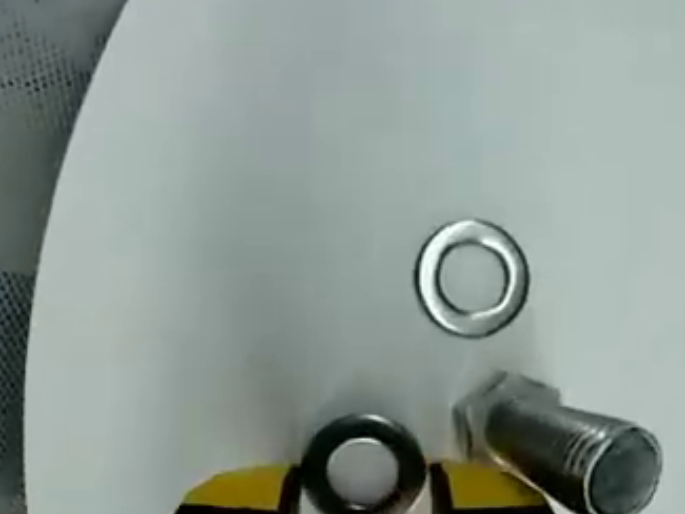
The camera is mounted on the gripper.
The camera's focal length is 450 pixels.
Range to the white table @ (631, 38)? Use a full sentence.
The white table @ (631, 38) appears at a camera distance of 0.154 meters.
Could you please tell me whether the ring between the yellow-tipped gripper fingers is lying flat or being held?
It appears to be held between the gripper fingers.
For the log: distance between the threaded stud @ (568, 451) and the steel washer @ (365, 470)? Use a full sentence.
A straight line from the threaded stud @ (568, 451) to the steel washer @ (365, 470) would be 0.071 meters long.
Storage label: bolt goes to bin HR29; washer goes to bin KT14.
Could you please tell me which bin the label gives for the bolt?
The label gives bin HR29 for the bolt.
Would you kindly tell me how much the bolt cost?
I can't tell from the photo.
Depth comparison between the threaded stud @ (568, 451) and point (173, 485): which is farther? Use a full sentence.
Comparing point (173, 485) and the threaded stud @ (568, 451), the more distant object is point (173, 485).
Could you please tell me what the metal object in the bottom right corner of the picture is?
A hex-head bolt
